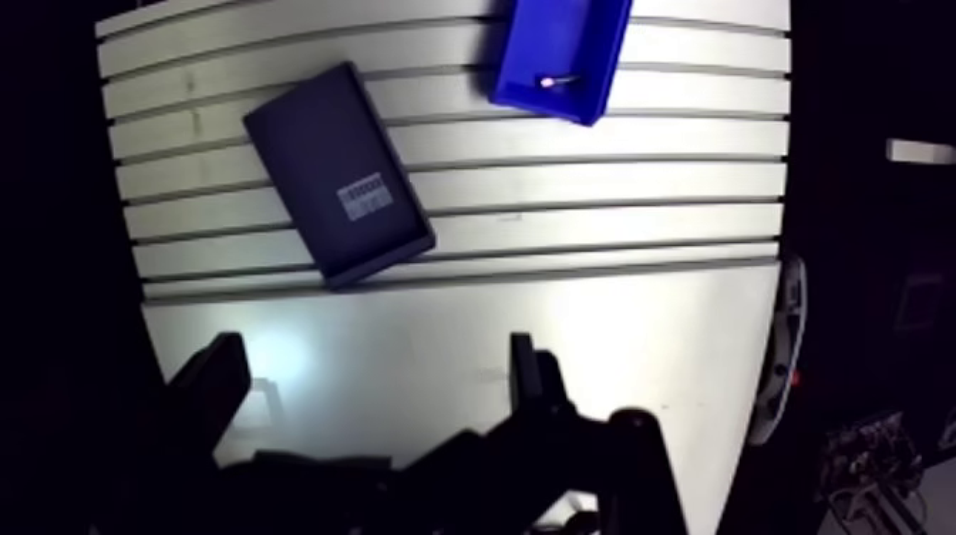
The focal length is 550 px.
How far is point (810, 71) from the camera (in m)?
1.396
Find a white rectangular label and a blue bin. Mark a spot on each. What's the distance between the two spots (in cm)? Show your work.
White rectangular label: pixel (363, 195), depth ≈ 55.8 cm
Blue bin: pixel (565, 36), depth ≈ 50.8 cm
Gap in the image plane ≈ 26.2 cm
Depth gap = 55.8 - 50.8 = 5.0 cm
Straight-line distance = √(gap in the image plane² + depth gap²) = √(26.2² + 5.0²) = 26.7 cm
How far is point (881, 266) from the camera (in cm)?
168.4
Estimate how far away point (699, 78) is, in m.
0.527
